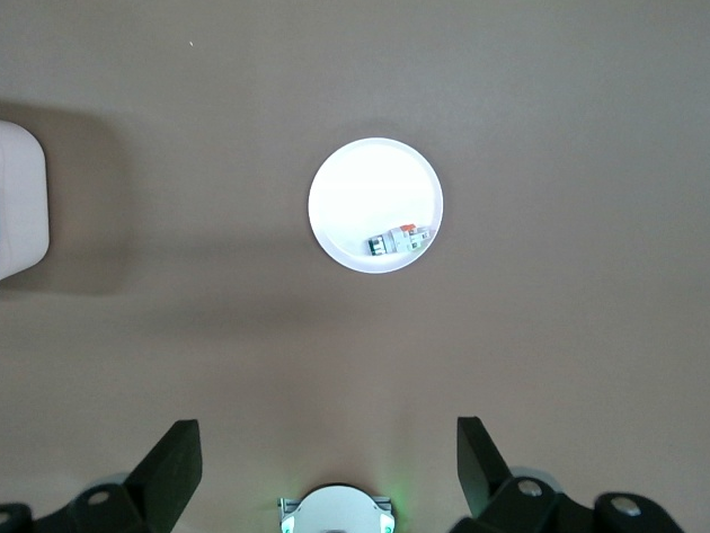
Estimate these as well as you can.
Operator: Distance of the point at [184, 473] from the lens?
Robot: 13.5 cm
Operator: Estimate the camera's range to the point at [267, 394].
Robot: 67.9 cm
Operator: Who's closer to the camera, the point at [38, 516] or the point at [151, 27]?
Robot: the point at [151, 27]
